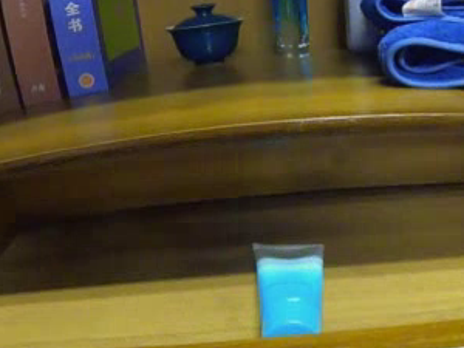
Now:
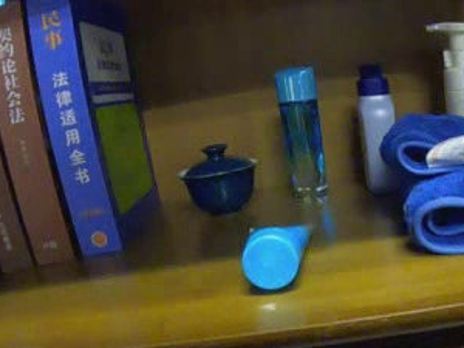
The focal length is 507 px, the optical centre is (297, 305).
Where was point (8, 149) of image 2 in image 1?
[6, 5]
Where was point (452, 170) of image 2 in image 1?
[425, 19]
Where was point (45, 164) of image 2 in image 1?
[40, 17]
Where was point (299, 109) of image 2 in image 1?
out of view
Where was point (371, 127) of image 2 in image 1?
out of view
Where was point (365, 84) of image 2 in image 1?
out of view
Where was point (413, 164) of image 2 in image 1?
[390, 13]
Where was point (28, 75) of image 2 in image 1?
out of view
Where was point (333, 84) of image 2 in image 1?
out of view
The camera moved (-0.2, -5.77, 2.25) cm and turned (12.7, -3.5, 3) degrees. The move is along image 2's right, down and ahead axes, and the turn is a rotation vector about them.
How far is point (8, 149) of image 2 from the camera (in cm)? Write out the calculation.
Same point in image 1: (6, 5)
Lens distortion: too large to triangulate
Depth ≈ 34.8 cm
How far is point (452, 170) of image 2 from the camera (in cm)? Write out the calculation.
Same point in image 1: (425, 19)
Lens distortion: too large to triangulate
Depth ≈ 27.5 cm
